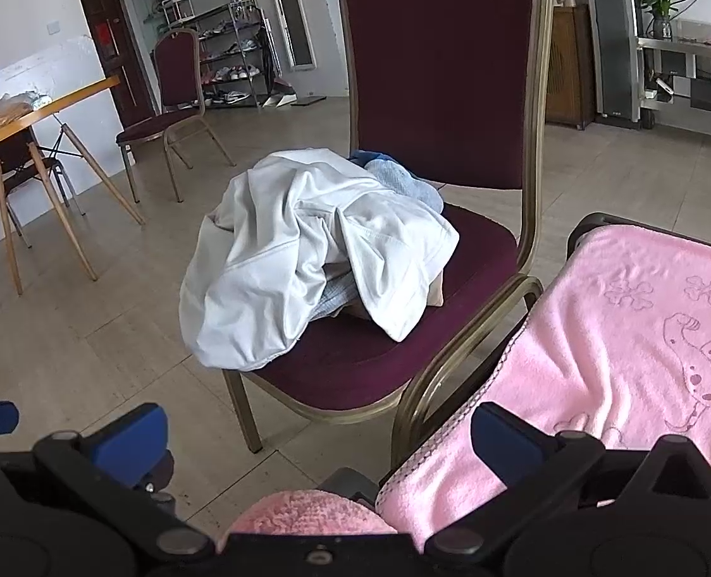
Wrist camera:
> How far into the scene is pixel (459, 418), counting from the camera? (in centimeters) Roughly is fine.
Close to 43cm.
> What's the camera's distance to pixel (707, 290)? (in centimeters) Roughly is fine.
Estimated at 48cm.
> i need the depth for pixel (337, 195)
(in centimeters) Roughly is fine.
The depth is 45cm.
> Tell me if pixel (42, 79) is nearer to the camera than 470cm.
yes
